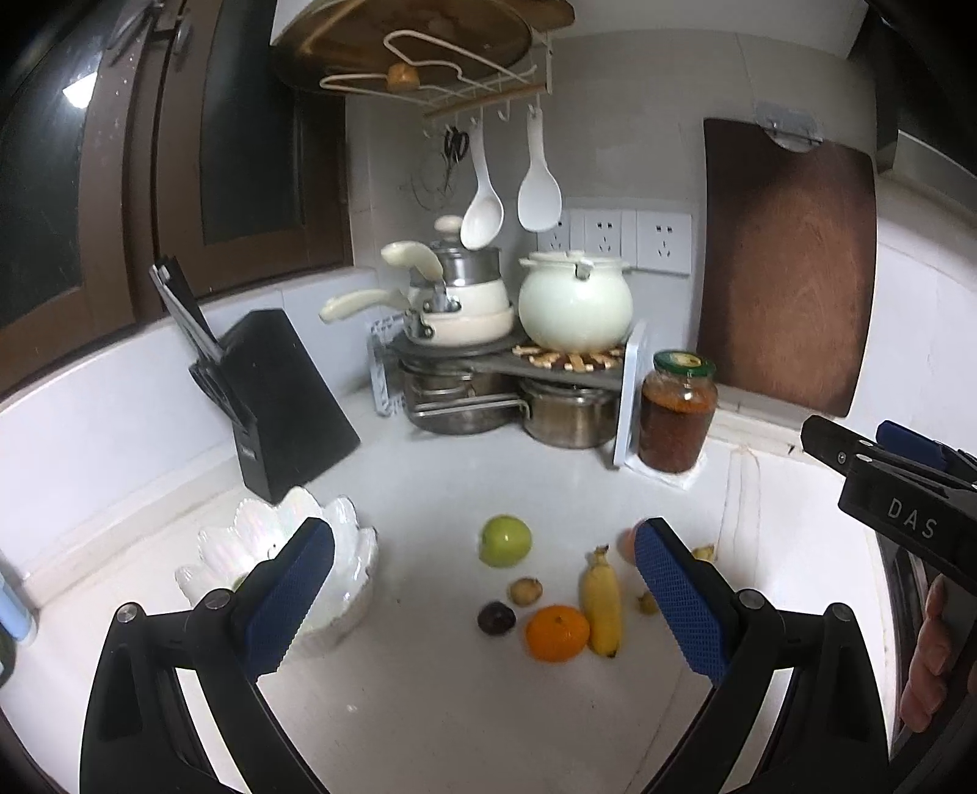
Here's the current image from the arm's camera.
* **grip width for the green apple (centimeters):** 4.7
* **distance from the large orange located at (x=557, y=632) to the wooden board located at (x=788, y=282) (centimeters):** 49.8
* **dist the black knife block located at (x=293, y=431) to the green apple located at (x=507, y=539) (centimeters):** 29.5
